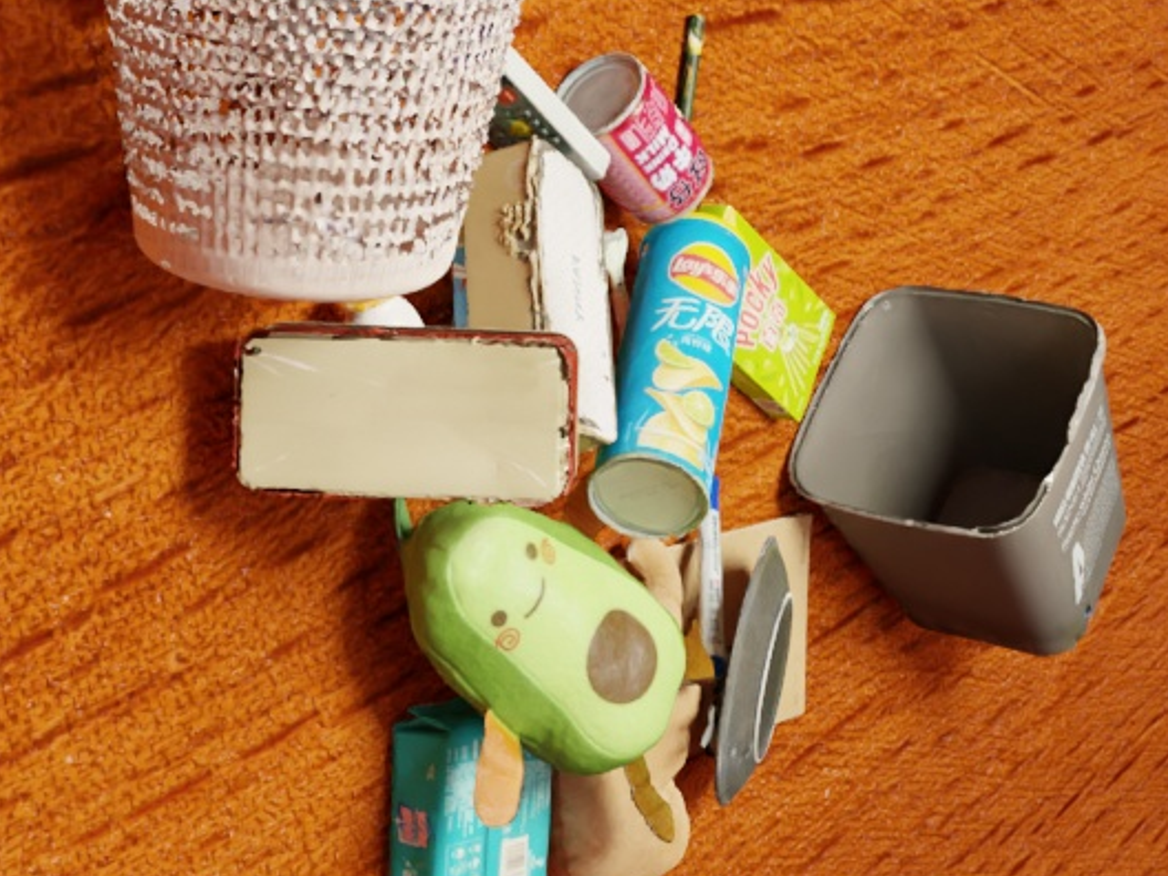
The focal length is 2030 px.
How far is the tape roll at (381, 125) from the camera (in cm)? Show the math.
Edge pixels: (401, 51), (401, 218)
Actual size parallel to the image plane ~ 9.0 cm
Size in pixels = 218 - 51 = 167 px
Depth = focal length * actual size / size in pixels = 2030 * 9.0 / 167 = 109.4 cm
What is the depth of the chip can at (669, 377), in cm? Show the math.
Edge pixels: (689, 215), (642, 539)
Actual size parallel to the image plane ~ 19.3 cm
Size in pixels = sqrt((689 - 642)**2 + (539 - 215)**2) = 327 px
Depth = focal length * actual size / size in pixels = 2030 * 19.3 / 327 = 119.8 cm
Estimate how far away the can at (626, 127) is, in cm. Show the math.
Edge pixels: (585, 61), (683, 215)
Actual size parallel to the image plane ~ 11.0 cm
Size in pixels = sqrt((683 - 585)**2 + (215 - 61)**2) = 183 px
Depth = focal length * actual size / size in pixels = 2030 * 11.0 / 183 = 122.0 cm
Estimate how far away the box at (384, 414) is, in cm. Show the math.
Edge pixels: (234, 412), (576, 430)
Actual size parallel to the image plane ~ 17.1 cm
Size in pixels = sqrt((576 - 234)**2 + (430 - 412)**2) = 342 px
Depth = focal length * actual size / size in pixels = 2030 * 17.1 / 342 = 101.5 cm
